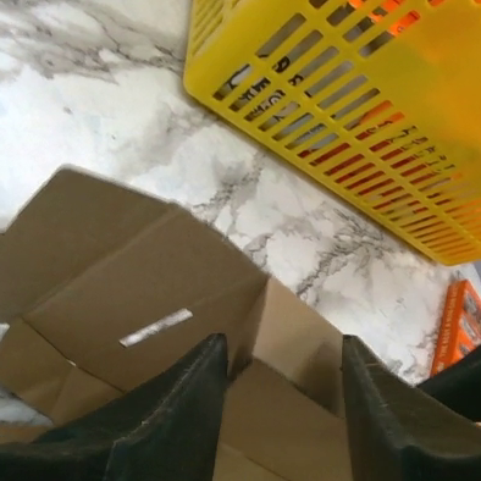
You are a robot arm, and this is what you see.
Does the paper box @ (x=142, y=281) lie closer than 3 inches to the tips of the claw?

Yes.

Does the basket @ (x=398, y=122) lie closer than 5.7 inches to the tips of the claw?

No.

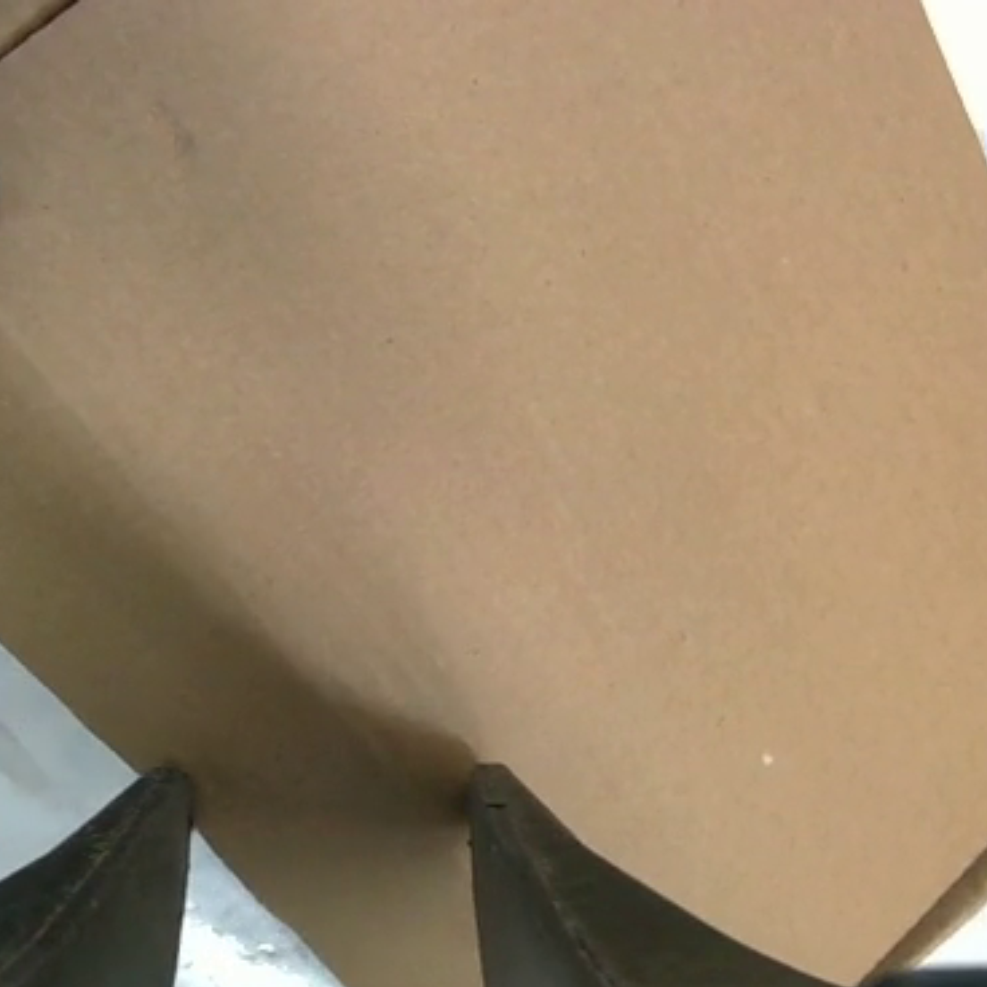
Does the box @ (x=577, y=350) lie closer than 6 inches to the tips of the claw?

Yes.

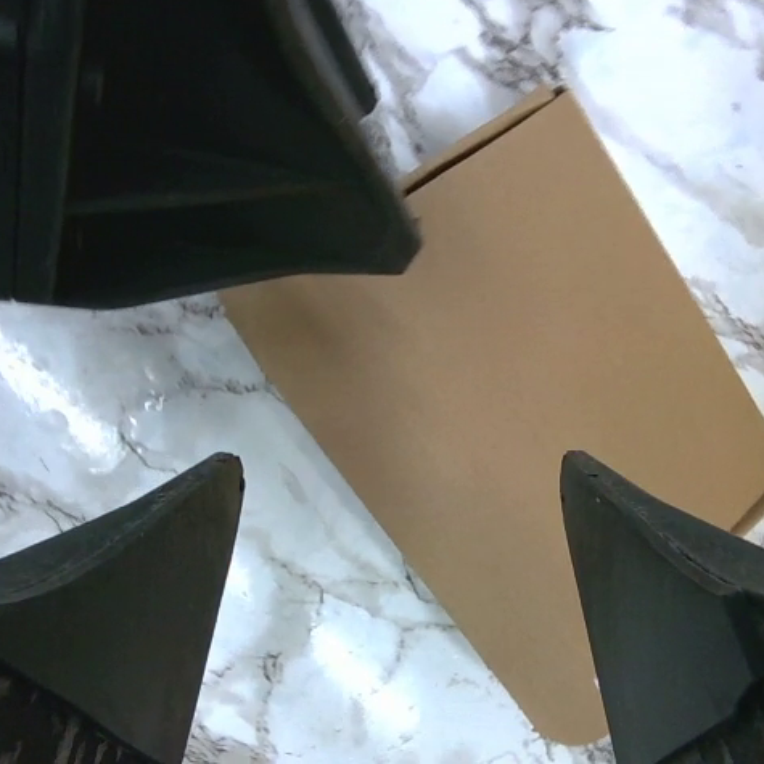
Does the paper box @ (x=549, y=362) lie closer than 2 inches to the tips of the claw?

No.

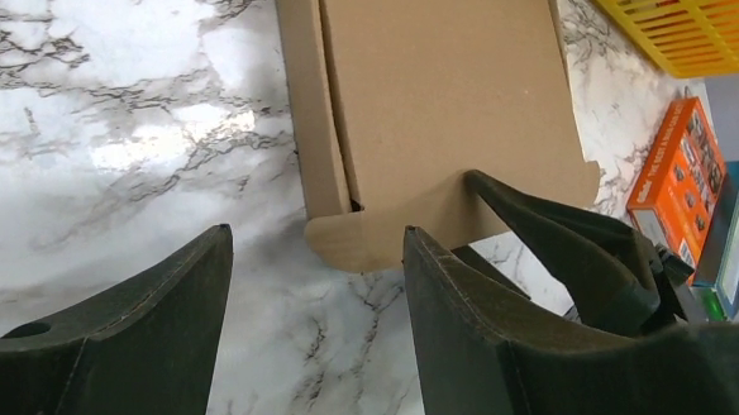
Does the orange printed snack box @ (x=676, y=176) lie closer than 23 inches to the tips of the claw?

Yes.

